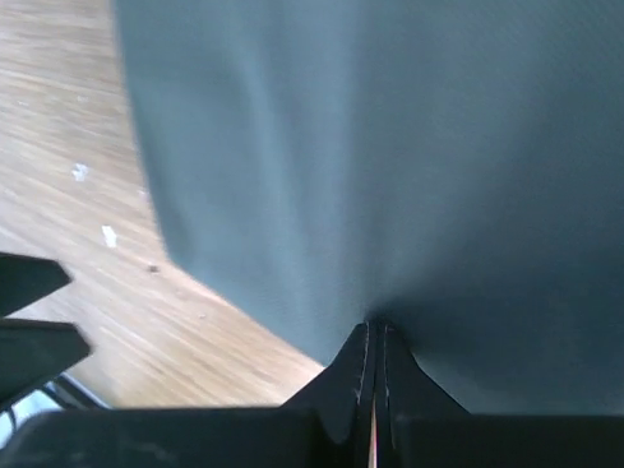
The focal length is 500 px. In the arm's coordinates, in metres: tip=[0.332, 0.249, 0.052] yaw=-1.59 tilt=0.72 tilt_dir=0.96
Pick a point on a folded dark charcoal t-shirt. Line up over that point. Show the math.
Folded dark charcoal t-shirt: at (461, 137)
Spot straight below the gripper: (394, 321)
Gap right in the image ≈ 0.015 m
Gap up in the image ≈ 0.057 m
Image right, in the arm's axes = (cos(yaw), sin(yaw)) = (cos(-1.59), sin(-1.59)) = (-0.019, -1.000)
Image up, in the arm's axes = (-sin(yaw), cos(yaw)) = (1.000, -0.019)
Move = gap right · image right + gap up · image up = 0.015 · (-0.019, -1.000) + 0.057 · (1.000, -0.019) = (0.057, -0.016) m
Goal = tip + move = (0.332, 0.249) + (0.057, -0.016) = (0.389, 0.233) m
Length of the move = √(0.057² + (-0.016)²) = 0.059 m
Lined up before moving (within 0.02 m)? 0.059 ≥ 0.02, so no
